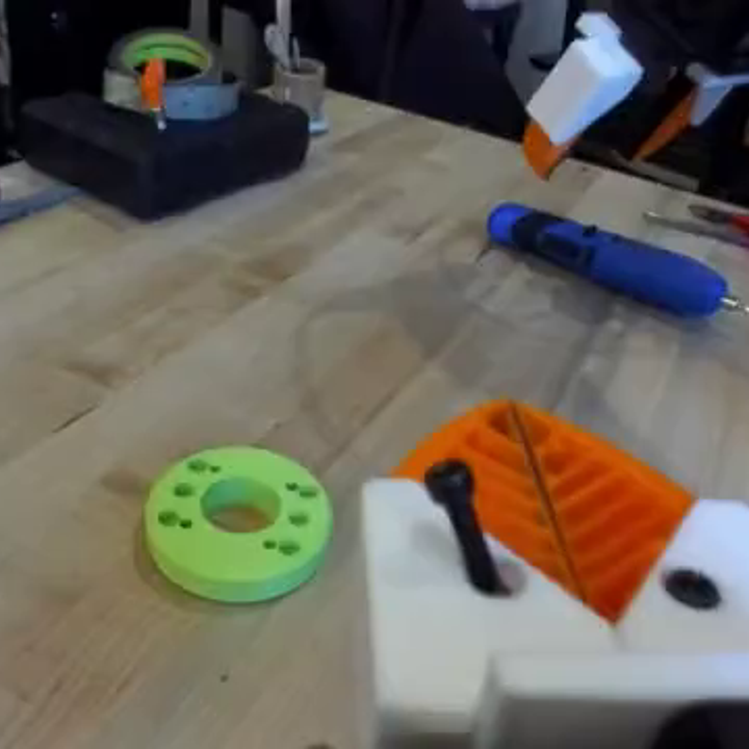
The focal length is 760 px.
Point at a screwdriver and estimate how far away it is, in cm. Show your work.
Position in the image: (646, 271)
Opposite edges: (611, 288), (629, 239)
Size in the image = √((629 - 611)² + (288 - 239)²) = 52 px
Real size ≈ 4.2 cm
Distance from the camera = focal length × real size / size in the image = 760 × 4.2 / 52 = 61.4 cm
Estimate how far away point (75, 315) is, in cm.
51.7
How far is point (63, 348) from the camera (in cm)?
48.6
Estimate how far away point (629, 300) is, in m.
0.639
